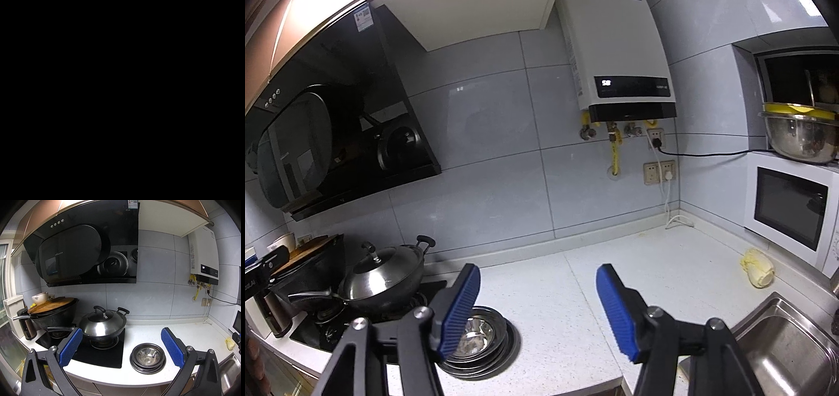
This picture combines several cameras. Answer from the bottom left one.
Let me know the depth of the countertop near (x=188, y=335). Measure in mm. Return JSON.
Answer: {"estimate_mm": 596}
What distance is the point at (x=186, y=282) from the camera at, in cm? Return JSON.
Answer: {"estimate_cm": 65.1}
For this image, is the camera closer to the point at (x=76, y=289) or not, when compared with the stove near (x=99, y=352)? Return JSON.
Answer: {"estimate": false}
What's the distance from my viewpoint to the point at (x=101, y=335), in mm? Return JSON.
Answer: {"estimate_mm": 434}
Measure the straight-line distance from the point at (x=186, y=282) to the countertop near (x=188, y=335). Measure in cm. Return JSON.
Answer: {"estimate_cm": 46.0}
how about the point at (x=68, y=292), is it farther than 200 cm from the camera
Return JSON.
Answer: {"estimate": false}
